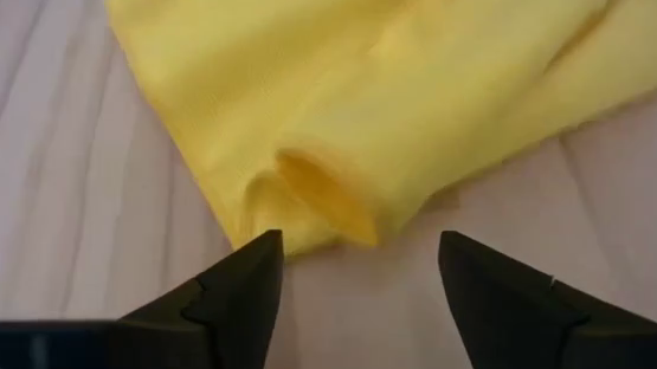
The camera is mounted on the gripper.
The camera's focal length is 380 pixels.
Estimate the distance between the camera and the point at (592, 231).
Around 138 millimetres.

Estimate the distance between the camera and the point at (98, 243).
Around 152 millimetres.

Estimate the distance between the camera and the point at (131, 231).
Around 154 millimetres.

